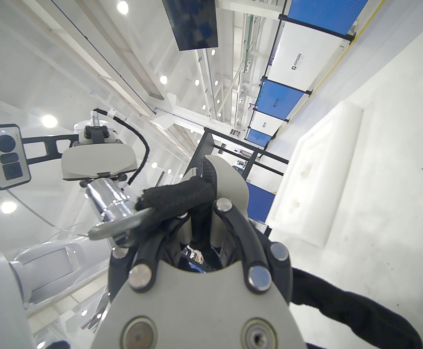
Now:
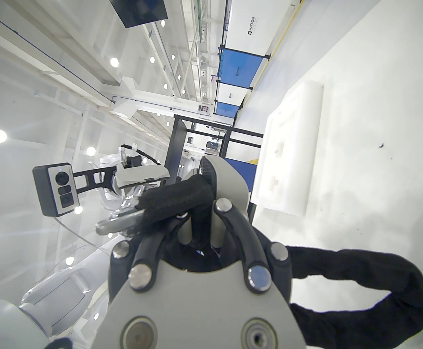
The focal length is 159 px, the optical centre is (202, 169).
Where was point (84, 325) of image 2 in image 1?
[70, 317]
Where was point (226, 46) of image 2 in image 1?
[269, 78]
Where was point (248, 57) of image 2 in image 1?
[289, 90]
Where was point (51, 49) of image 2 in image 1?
[114, 59]
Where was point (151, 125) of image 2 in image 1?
[183, 139]
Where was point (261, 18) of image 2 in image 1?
[308, 55]
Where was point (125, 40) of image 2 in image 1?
[177, 61]
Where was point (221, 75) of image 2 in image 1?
[258, 104]
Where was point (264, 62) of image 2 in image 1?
[304, 97]
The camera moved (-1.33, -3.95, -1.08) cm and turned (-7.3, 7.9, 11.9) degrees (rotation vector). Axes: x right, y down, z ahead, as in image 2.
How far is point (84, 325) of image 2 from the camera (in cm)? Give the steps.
Same point in image 1: (70, 317)
Lens distortion: too large to triangulate
Depth ≈ 383.0 cm
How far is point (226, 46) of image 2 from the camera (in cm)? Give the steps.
Same point in image 1: (269, 78)
Lens distortion: too large to triangulate
Depth ≈ 331.2 cm
